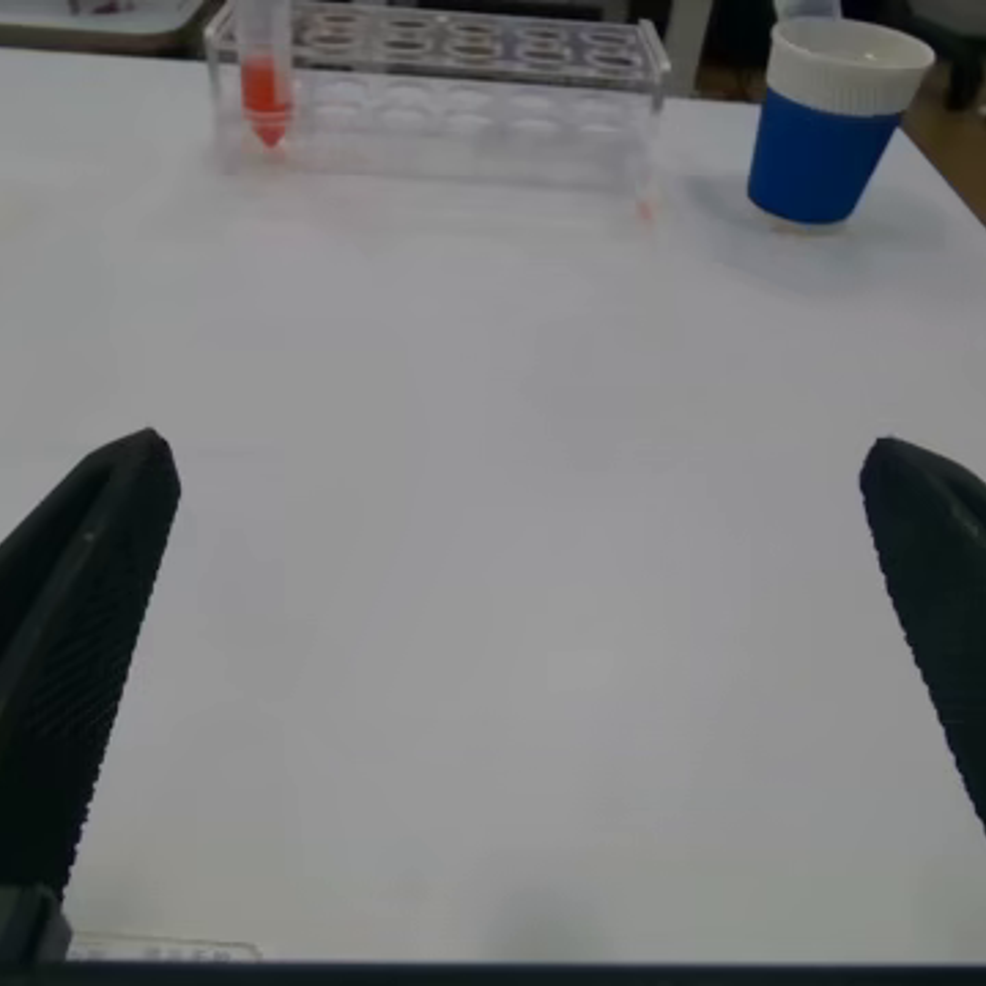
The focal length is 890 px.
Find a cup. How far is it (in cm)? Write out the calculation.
Pixel: (847, 67)
Edges: (763, 111), (890, 132)
Apparent size = √((890 - 763)² + (132 - 111)²) = 129 px
Physical size ≈ 6.3 cm
Depth = focal length × physical size / apparent size = 890 × 6.3 / 129 = 43.5 cm
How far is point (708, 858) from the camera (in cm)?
23.4
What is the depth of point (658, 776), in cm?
25.0
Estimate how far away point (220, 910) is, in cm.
21.7
